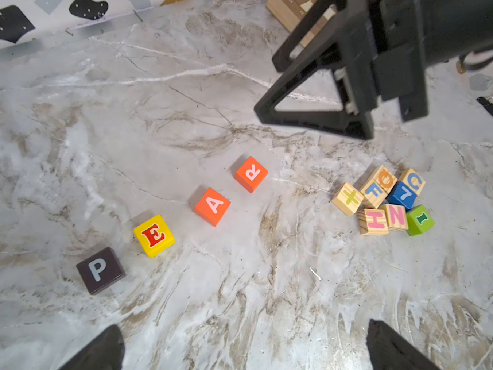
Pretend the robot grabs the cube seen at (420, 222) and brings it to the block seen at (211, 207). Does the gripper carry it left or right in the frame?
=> Left
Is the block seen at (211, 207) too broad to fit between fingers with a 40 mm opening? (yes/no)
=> No
